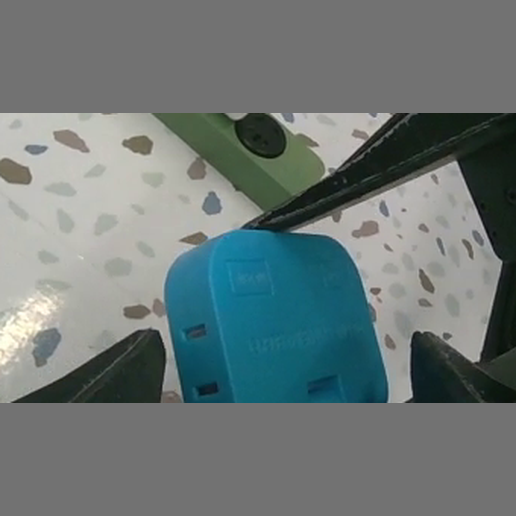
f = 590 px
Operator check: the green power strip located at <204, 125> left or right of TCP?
left
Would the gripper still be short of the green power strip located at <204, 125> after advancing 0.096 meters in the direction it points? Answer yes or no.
Yes.
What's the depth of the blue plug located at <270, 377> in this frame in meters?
0.133
